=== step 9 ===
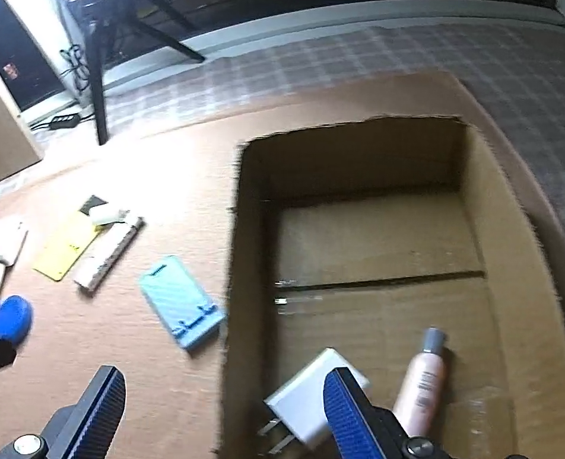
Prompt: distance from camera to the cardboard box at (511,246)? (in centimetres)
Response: 20.5 cm

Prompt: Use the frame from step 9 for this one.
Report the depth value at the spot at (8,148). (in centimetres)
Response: 43.5 cm

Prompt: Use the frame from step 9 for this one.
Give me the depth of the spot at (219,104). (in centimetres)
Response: 43.4 cm

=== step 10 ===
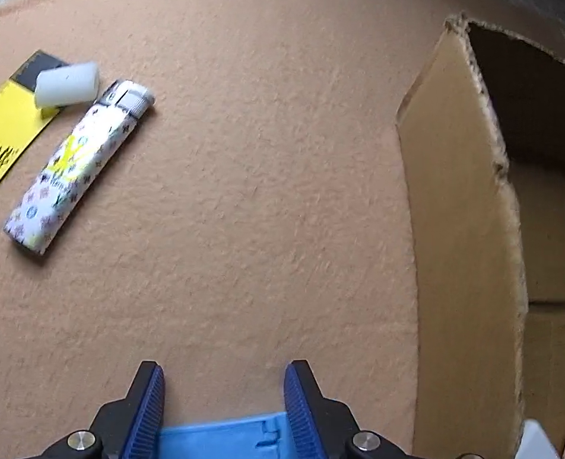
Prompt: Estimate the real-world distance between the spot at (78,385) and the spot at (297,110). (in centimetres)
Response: 15.4 cm

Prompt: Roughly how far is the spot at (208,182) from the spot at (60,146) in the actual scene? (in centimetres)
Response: 6.9 cm

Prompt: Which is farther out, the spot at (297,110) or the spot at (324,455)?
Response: the spot at (297,110)

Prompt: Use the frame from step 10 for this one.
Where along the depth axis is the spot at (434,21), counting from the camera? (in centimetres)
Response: 20.9 cm

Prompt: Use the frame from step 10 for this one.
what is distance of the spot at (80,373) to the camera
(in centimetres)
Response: 12.0 cm

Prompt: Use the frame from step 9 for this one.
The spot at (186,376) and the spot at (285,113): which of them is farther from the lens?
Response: the spot at (285,113)

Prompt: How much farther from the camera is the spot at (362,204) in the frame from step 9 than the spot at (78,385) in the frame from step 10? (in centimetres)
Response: 17.3 cm

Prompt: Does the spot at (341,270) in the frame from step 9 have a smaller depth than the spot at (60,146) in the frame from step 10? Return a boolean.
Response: false

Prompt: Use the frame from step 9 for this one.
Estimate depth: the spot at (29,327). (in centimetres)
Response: 28.5 cm

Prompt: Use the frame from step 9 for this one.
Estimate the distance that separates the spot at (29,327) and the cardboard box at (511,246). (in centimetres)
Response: 41.1 cm

